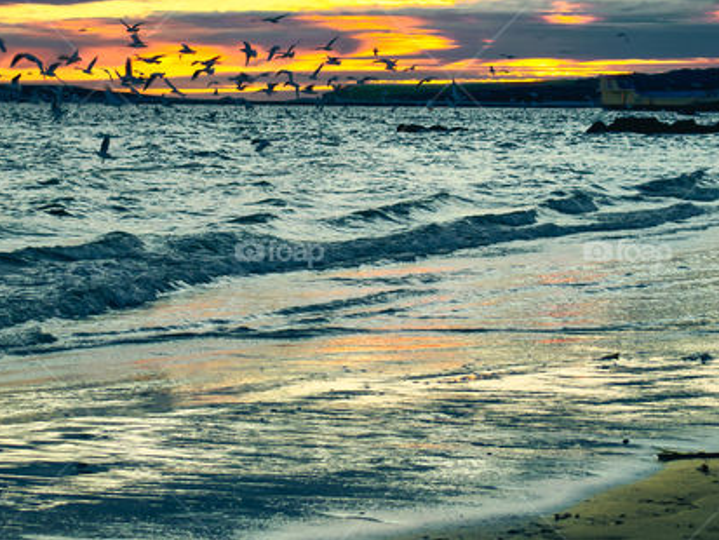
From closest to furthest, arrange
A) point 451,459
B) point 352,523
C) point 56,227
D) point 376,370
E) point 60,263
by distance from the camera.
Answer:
point 352,523
point 451,459
point 376,370
point 60,263
point 56,227

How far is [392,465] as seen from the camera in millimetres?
8675

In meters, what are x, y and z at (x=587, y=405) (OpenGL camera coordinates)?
(1.89, -1.12, -10.66)

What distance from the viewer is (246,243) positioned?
24.4 metres

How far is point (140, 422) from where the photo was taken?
1006cm

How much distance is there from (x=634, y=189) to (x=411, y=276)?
22.0 meters

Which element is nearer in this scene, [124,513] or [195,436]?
[124,513]

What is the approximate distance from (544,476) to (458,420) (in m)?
1.74

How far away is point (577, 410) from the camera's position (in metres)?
10.4

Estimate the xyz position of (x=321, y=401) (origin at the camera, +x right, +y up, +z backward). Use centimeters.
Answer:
(-34, -114, -1086)

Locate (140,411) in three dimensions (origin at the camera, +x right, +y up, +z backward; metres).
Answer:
(-1.86, -1.21, -10.48)

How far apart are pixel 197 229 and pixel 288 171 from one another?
2376cm

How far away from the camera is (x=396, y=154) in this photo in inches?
2681

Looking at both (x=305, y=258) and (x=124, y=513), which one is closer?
(x=124, y=513)

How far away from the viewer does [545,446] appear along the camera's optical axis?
30.2 ft

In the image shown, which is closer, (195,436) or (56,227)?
(195,436)

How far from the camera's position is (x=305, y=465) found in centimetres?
868

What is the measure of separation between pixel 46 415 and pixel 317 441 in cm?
250

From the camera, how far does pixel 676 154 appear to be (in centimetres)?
6734

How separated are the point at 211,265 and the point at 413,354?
874cm

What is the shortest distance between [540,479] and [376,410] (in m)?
2.43

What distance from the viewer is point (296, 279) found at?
2036 centimetres

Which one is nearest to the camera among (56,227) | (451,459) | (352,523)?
(352,523)
